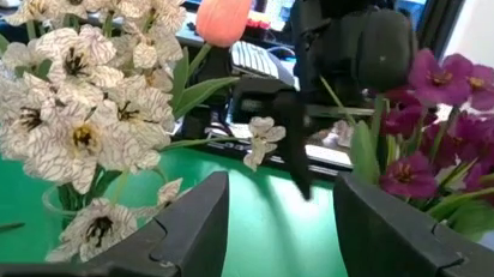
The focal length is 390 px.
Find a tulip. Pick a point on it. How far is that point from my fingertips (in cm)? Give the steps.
Where the fingertips would meet: pixel (282, 194), depth ≈ 11.0 cm
Tulip: pixel (227, 0), depth ≈ 24.7 cm
Ahead = object depth - fingertip depth = 24.7 - 11.0 = 13.7 cm
Right of the fingertips ≈ -2.2 cm
Down from the fingertips ≈ -9.9 cm
Straight-line distance = √(ahead² + right² + down²) = √(13.7² + (-2.2)² + (-9.9)²) = 17.0 cm
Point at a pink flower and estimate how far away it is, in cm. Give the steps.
Location: (408, 181)
Edges: (398, 161), (414, 197)
Size in pixels = √((414 - 398)² + (197 - 161)²) = 39 px
Actual size ≈ 2.1 cm
Distance = focal length × actual size / size in pixels = 390 × 2.1 / 39 = 21.0 cm
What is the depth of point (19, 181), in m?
0.558
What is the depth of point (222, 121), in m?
0.763
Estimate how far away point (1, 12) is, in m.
1.950
